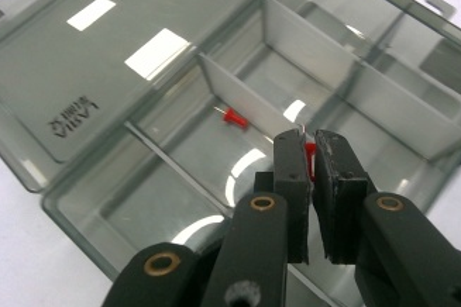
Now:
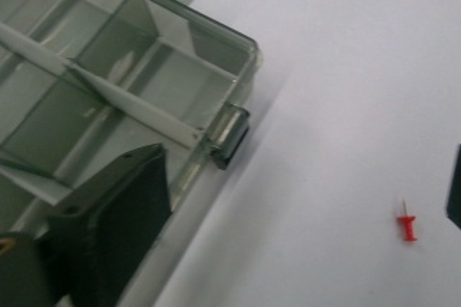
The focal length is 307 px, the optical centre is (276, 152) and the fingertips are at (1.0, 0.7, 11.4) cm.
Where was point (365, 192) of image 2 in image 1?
out of view
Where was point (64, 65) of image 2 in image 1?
[354, 61]
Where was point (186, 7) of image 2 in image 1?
[450, 24]
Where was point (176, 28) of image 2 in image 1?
[418, 42]
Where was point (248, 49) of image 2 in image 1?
out of view
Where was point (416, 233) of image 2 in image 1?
out of view
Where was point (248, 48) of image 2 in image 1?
out of view
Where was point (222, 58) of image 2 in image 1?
[452, 74]
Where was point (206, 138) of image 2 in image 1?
out of view
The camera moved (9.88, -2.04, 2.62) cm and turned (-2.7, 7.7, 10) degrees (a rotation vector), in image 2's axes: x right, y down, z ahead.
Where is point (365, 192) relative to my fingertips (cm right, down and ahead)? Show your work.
In image 1: out of view, so can't triangulate
Depth: about 17.0 cm
Right of the camera = (x - centre x) * depth / focal length = (365 - 276) * 17.0 / 307 = 4.9 cm
Down from the camera = (y - centre y) * depth / focal length = (192 - 152) * 17.0 / 307 = 2.2 cm
Offset = (right, down, depth) - fingertips = (4.9, 2.2, 17.0) - (1.0, 0.7, 11.4) = (3.9, 1.5, 5.6) cm
If I closed now, would that point be between the fingertips? no
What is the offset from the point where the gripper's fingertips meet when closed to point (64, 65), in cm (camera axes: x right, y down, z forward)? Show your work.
In image 1: (354, 61)
Lens distortion: small
Without the rotation = (354, 61) rotated by (2.7, -7.7, -10) degrees = (294, 39)
Shift in x = 294 - 64 = 230 px
Pixels from centre = 294 - 276 = 18 px
Depth = (focal length * move right - pixels from centre * move ahead) / shift = (307 * 9.88 - 18 * 2.62) / 230 = (3033.16 - 47.16) / 230 = 2986 / 230 = 13.0 cm
Right of the camera = (x - centre x) * depth / focal length = (64 - 276) * 13.0 / 307 = -9.0 cm
Down from the camera = (y - centre y) * depth / focal length = (65 - 152) * 13.0 / 307 = -3.7 cm
Offset = (right, down, depth) - fingertips = (-9.0, -3.7, 13.0) - (1.0, 0.7, 11.4) = (-10.0, -4.4, 1.6) cm
If I closed now, would that point be between the fingertips? no
